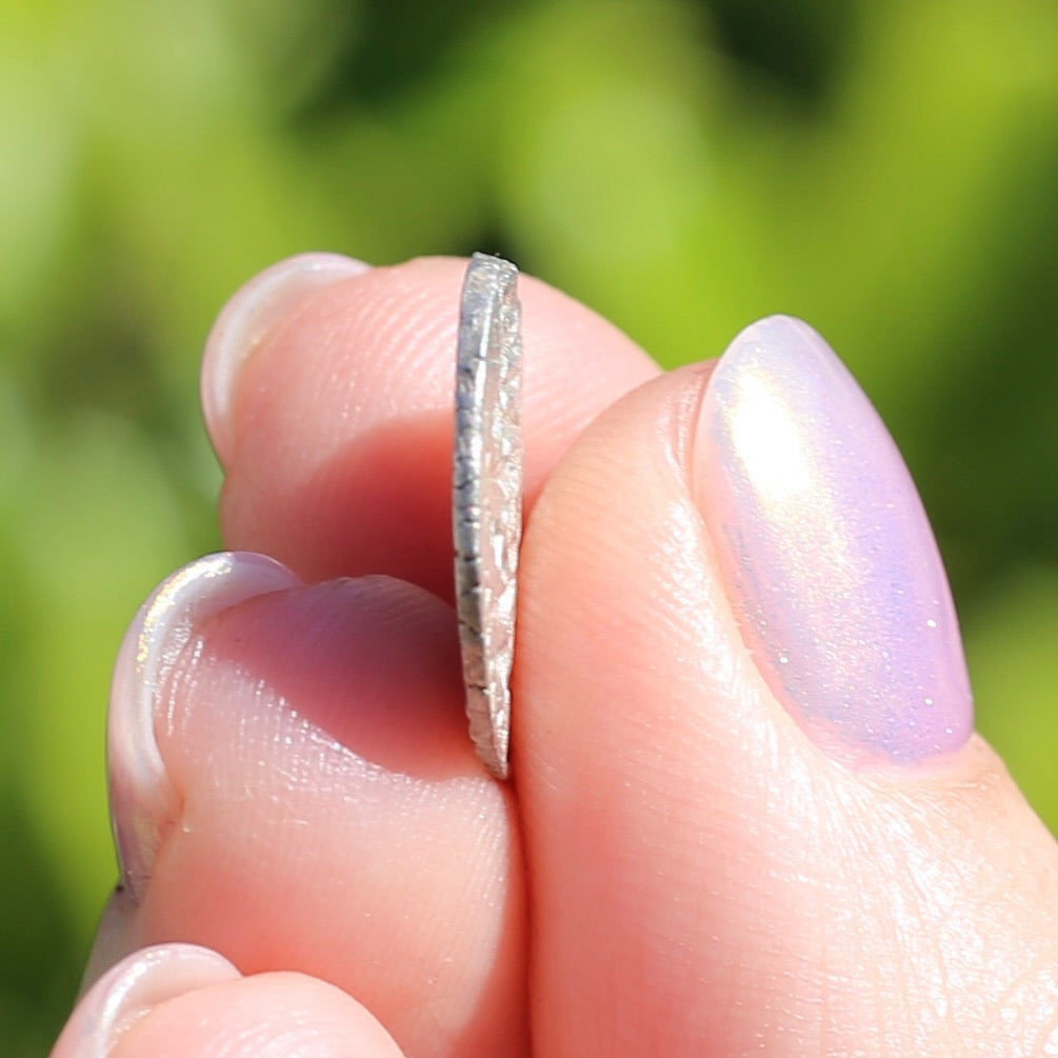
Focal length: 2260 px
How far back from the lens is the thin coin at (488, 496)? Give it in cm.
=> 8.0 cm
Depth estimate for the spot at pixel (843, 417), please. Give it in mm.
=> 87 mm
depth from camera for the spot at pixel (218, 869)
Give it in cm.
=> 8.3 cm
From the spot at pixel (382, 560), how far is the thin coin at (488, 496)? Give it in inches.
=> 0.5 in
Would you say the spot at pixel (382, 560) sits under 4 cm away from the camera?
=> nope
